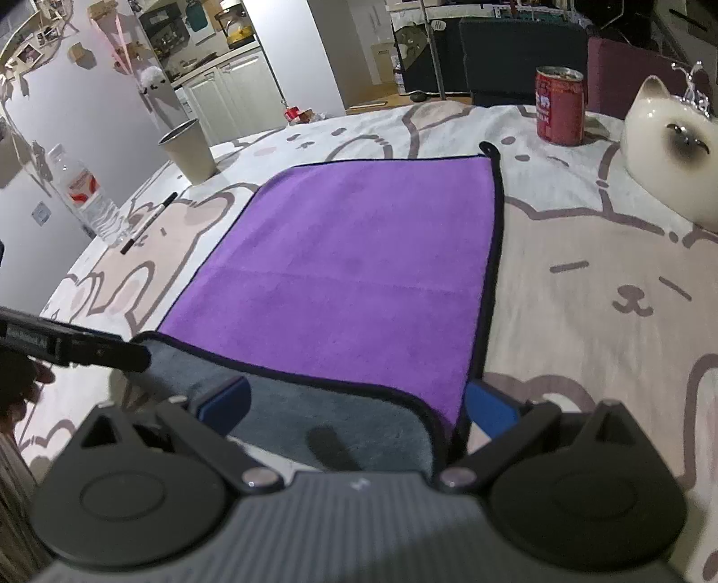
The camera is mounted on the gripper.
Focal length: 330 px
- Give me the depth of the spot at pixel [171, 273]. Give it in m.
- about 0.351m
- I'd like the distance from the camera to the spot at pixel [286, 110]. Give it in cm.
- about 202.0cm
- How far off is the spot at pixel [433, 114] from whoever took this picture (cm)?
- about 41.9cm
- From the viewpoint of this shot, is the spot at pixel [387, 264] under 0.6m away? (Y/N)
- Y
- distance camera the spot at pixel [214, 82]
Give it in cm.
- about 193.8cm
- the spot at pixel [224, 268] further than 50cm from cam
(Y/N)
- N
